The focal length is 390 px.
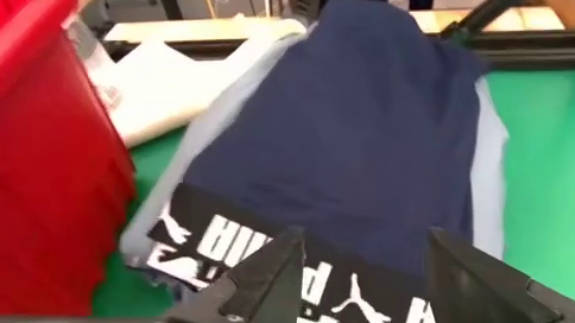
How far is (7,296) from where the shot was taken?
9.71 inches

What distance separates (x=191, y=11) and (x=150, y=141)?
6.296ft

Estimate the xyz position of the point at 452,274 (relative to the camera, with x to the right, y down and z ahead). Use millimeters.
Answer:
(36, 25, 81)

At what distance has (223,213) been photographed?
236 mm

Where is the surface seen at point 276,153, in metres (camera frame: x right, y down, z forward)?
(-0.007, -0.005, 0.261)

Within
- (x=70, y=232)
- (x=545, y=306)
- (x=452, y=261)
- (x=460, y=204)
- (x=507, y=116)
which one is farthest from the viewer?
(x=507, y=116)

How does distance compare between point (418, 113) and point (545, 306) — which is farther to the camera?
point (418, 113)

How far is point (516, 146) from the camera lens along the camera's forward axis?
1.303 ft

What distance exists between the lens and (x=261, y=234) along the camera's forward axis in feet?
0.755

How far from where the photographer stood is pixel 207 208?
0.779 feet

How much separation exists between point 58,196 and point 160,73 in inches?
10.89

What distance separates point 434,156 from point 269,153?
115 millimetres

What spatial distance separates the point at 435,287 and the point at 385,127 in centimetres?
19.5

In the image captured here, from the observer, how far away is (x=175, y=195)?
9.56 inches

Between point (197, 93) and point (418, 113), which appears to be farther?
point (197, 93)

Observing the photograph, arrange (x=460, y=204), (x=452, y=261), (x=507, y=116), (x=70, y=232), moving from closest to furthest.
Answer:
(x=452, y=261) < (x=460, y=204) < (x=70, y=232) < (x=507, y=116)

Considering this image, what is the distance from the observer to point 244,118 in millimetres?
288

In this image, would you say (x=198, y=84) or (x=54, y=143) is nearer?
(x=54, y=143)

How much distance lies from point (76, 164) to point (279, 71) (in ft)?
0.587

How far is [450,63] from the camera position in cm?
32.7

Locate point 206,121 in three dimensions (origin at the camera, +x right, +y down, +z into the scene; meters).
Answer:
(-0.065, -0.032, 0.321)

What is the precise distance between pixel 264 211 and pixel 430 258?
0.150m

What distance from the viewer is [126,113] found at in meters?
0.491
